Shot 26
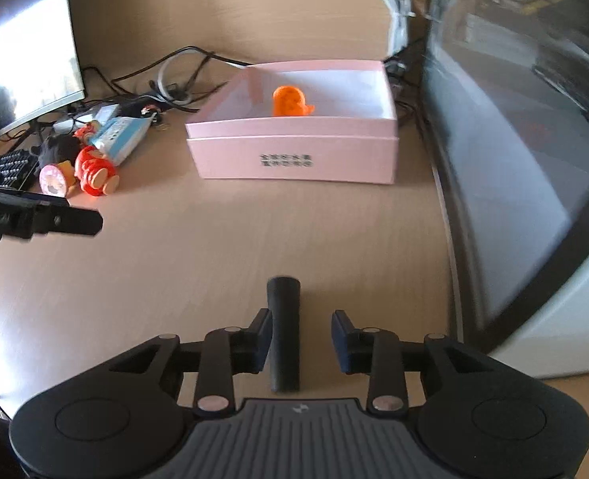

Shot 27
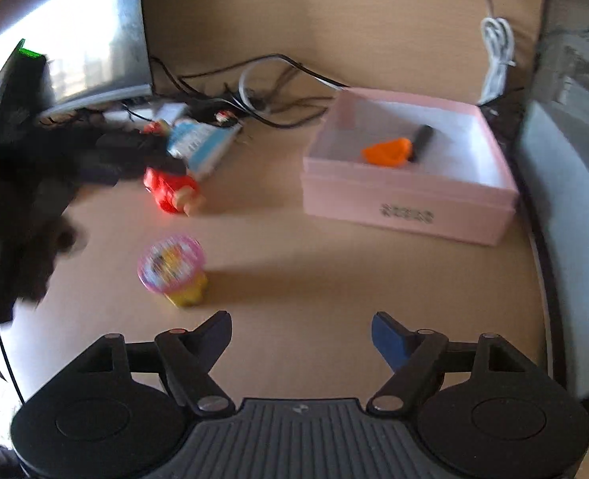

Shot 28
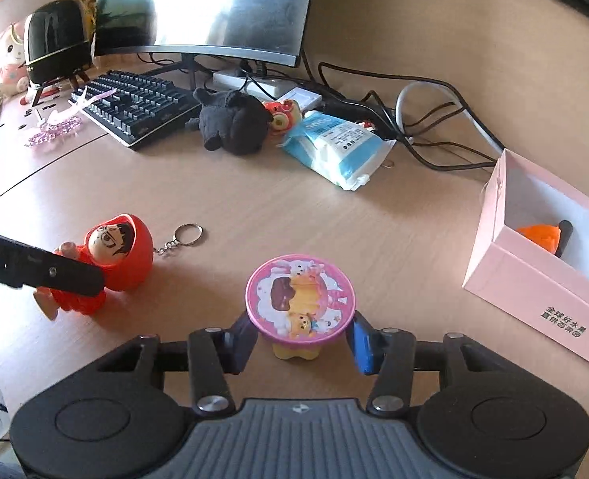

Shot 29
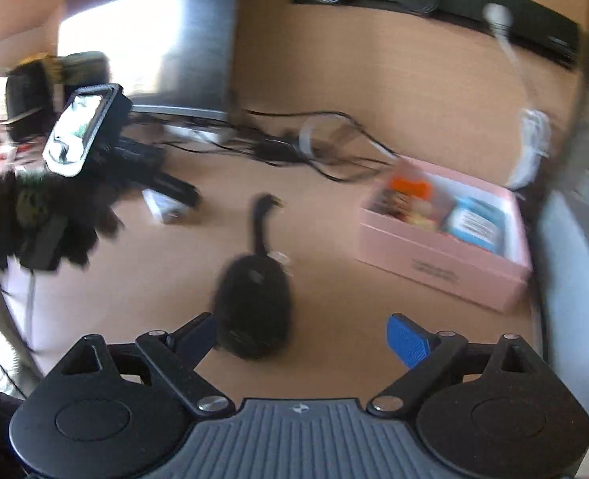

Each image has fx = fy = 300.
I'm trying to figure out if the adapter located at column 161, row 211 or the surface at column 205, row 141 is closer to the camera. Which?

the adapter located at column 161, row 211

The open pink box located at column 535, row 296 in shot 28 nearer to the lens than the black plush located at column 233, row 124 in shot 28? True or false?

true

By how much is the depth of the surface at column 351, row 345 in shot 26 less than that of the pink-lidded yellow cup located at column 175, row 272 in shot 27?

119 mm

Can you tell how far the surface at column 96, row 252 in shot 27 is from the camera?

293 mm

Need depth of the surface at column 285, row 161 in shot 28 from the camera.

323 mm

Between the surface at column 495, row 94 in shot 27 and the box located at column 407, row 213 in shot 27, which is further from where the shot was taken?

the surface at column 495, row 94 in shot 27

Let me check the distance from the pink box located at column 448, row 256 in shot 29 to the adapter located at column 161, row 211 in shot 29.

355 mm

